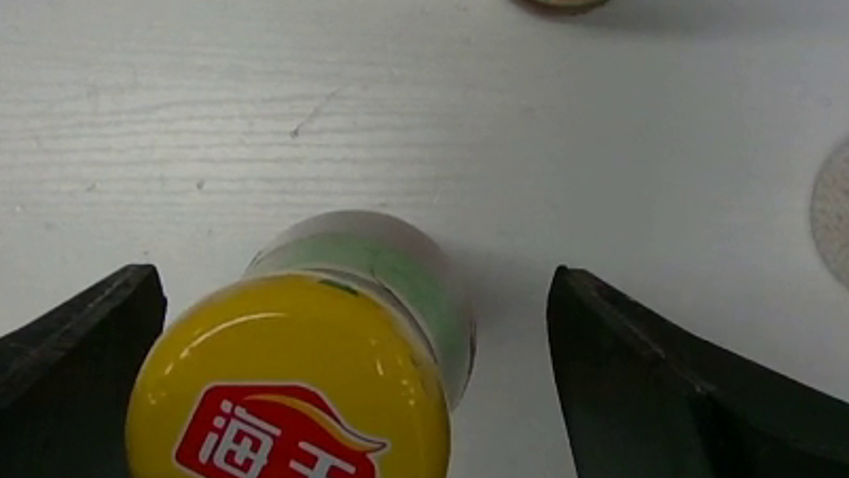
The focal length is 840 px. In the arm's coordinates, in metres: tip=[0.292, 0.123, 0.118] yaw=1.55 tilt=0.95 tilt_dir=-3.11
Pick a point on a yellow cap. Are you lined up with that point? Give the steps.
Yellow cap: at (291, 438)
Going straight down, the gripper lands at: (350, 284)
Gap right in the picture: about 0.000 m
Gap up in the picture: about -0.011 m
Picture right, in the arm's axes = (cos(yaw), sin(yaw)) = (cos(1.55), sin(1.55)) = (0.021, 1.000)
Picture up, in the arm's axes = (-sin(yaw), cos(yaw)) = (-1.000, 0.021)
Move = gap right * picture right + gap up * picture up = 0.000 * (0.021, 1.000) + (-0.011) * (-1.000, 0.021) = (0.011, 0.000) m
New position = tip + move = (0.292, 0.123) + (0.011, 0.000) = (0.303, 0.123) m
Length of the move = sqrt(0.011^2 + 0.000^2) = 0.011 m
Lined up (within 0.02 m)? 0.011 < 0.02, so yes
